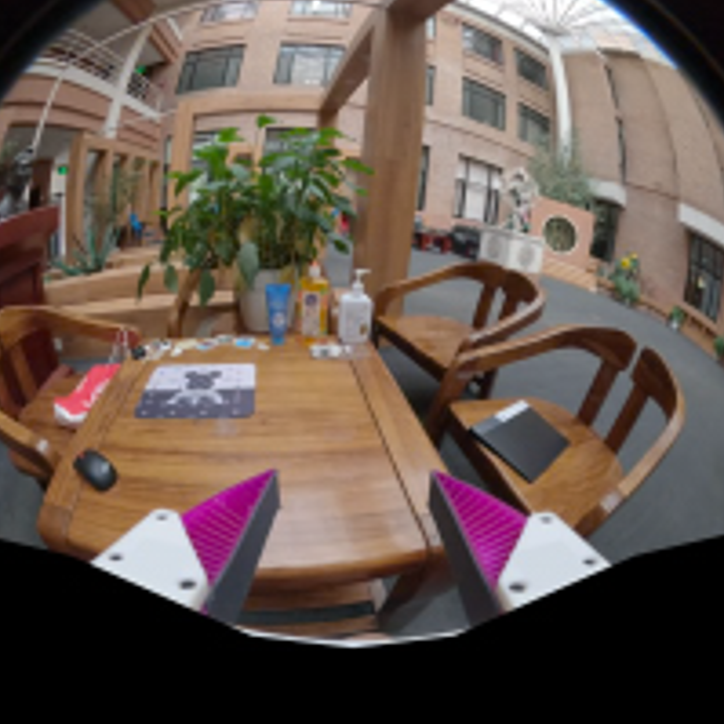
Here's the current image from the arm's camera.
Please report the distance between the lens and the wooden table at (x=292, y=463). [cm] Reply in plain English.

The distance between the lens and the wooden table at (x=292, y=463) is 46.8 cm.

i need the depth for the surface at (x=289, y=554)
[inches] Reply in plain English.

The range from the camera to the surface at (x=289, y=554) is 12.9 in.

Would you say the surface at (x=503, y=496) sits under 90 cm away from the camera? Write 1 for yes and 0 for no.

1

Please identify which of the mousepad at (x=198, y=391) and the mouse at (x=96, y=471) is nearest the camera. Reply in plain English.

Depth-wise, of the mousepad at (x=198, y=391) and the mouse at (x=96, y=471), the nearer is the mouse.

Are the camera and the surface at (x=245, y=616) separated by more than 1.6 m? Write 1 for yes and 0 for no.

0

